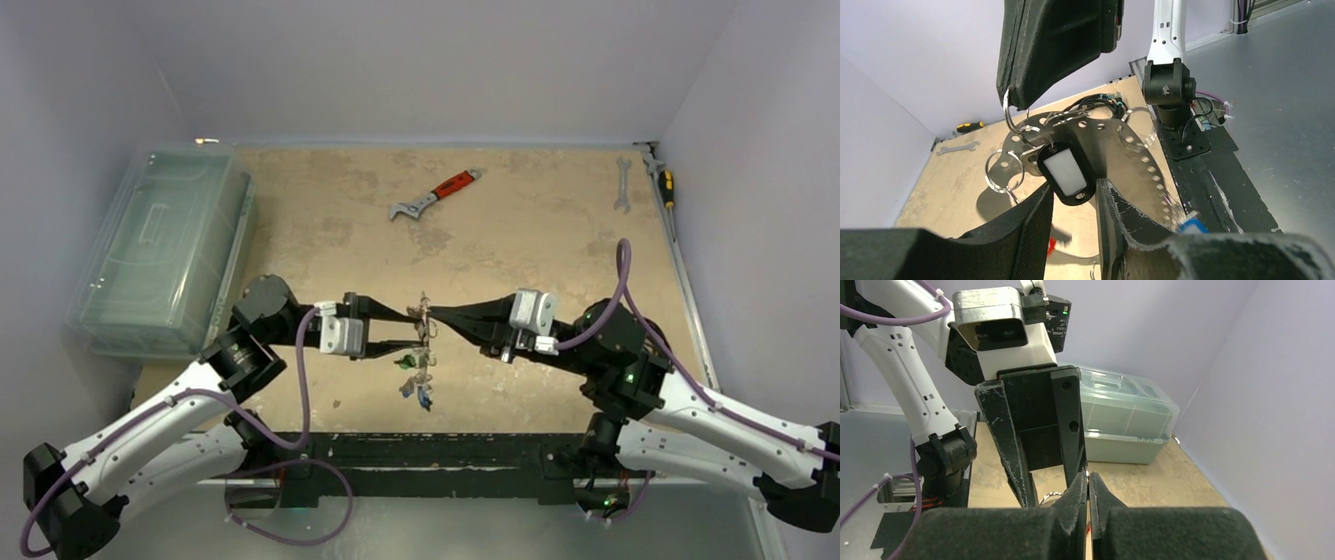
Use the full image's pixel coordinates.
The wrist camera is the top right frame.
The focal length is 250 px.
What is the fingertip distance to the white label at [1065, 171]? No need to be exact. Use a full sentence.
The gap from the gripper tips to the white label at [1065, 171] is around 2 centimetres.
